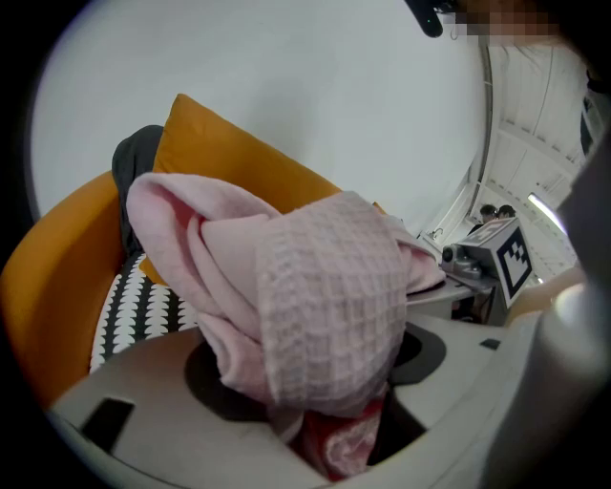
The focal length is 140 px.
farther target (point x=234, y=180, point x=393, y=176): point x=393, y=176
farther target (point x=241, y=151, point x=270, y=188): point x=270, y=188
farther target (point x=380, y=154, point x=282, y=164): point x=380, y=154
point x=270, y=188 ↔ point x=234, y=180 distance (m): 0.078
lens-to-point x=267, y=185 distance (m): 0.290
